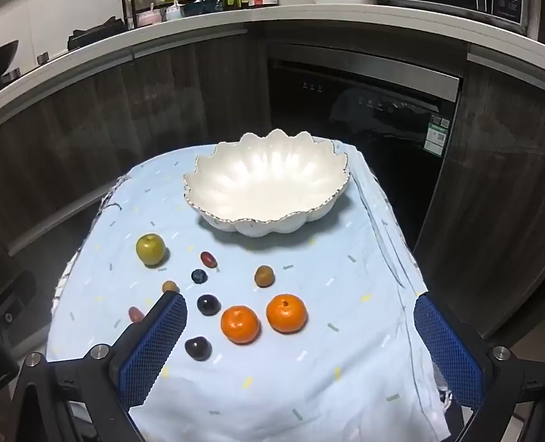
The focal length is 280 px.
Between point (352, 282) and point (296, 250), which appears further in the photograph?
point (296, 250)

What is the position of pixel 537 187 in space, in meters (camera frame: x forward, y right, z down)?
(0.326, 0.474, -0.055)

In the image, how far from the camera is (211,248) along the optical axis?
16.78 inches

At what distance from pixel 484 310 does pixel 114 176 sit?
1.083m

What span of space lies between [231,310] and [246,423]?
0.131 metres

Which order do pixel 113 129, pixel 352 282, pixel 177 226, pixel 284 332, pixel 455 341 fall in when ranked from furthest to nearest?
pixel 113 129, pixel 177 226, pixel 352 282, pixel 284 332, pixel 455 341

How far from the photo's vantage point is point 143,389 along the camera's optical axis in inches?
2.74

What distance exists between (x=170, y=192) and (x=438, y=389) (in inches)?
22.05

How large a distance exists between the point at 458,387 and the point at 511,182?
0.508m

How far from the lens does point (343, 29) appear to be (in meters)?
0.504

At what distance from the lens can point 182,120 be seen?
755 millimetres

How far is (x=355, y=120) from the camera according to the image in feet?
2.064

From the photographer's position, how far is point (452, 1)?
38.2 centimetres

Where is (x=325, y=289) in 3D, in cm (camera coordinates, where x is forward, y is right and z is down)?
(34.9, 6.8, 8.9)

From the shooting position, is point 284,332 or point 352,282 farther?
point 352,282

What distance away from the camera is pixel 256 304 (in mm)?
344

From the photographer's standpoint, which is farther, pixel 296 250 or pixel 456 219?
pixel 456 219

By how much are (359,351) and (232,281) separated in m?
0.191

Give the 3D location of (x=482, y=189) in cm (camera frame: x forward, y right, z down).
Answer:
(43.3, 41.4, -5.9)

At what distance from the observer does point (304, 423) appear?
0.736 feet

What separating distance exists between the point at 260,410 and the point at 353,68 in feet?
2.151

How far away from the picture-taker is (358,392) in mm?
235

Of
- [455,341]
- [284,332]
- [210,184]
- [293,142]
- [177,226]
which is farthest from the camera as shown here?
[293,142]
